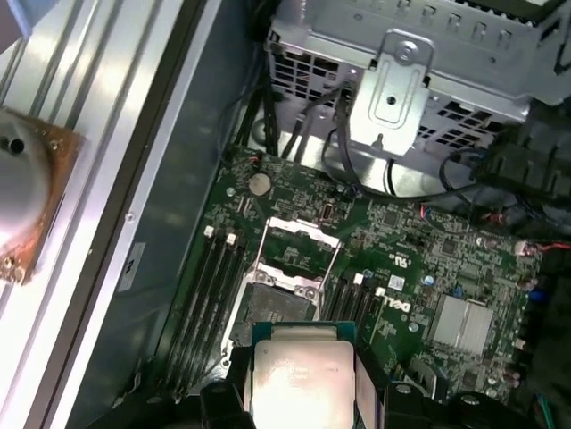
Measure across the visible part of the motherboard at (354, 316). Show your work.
Real span ≈ 29.7 cm
Endpoints: (188, 263), (505, 365)
Apparent span = sqrt((505 - 188)^2 + (365 - 263)^2) = 333 px
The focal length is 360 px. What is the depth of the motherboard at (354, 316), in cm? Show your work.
Depth = focal length * real span / apparent span = 360 * 29.7 / 333 = 32.1 cm
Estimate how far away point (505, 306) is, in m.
0.315
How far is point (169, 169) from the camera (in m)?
0.219
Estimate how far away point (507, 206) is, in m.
0.312
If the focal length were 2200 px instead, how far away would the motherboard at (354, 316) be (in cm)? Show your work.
Depth = focal length * real span / apparent span = 2200 * 29.7 / 333 = 196.2 cm
